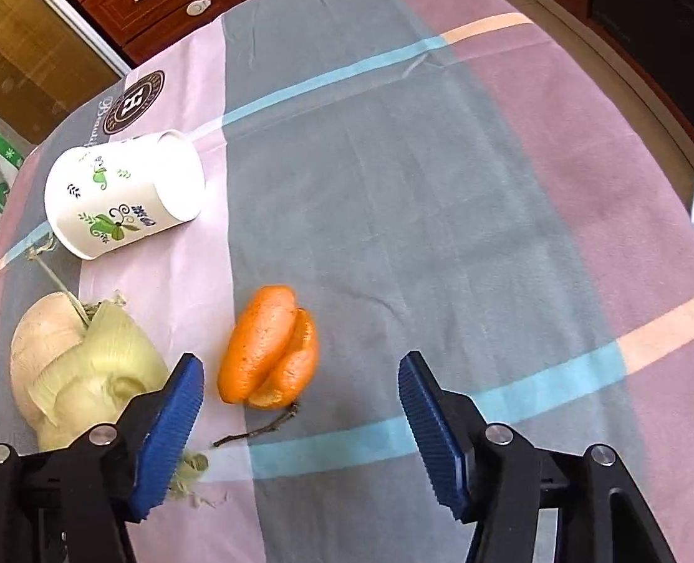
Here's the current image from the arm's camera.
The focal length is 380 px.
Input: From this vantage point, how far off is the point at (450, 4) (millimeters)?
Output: 222 millimeters
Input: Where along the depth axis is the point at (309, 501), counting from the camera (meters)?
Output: 0.137 meters
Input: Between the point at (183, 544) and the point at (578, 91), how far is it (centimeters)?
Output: 31.1 centimeters
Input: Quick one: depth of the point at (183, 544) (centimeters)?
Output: 14.0 centimeters
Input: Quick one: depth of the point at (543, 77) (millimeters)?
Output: 176 millimeters
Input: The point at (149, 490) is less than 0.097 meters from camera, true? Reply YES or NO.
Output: YES
